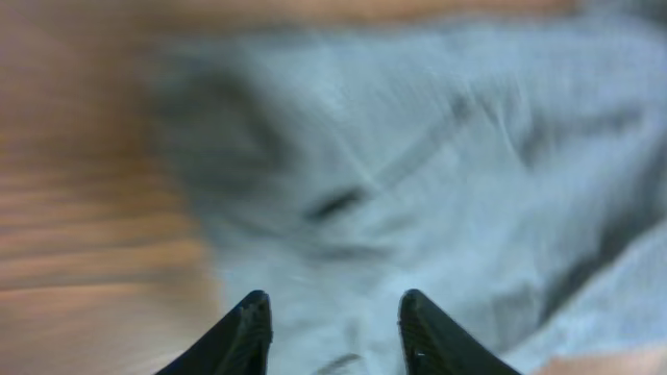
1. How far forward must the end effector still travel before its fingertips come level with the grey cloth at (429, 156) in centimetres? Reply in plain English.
The forward offset of the grey cloth at (429, 156) from the gripper's fingertips along the approach axis is 15.5 cm.
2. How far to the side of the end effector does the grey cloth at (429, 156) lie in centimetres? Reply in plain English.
Lining my fingers up with the grey cloth at (429, 156) takes a sideways move of 6.7 cm right.
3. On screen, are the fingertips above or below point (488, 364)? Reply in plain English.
The fingertips appear above point (488, 364) in the image.
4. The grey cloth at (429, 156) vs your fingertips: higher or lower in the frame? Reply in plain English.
The grey cloth at (429, 156) is higher in the frame.
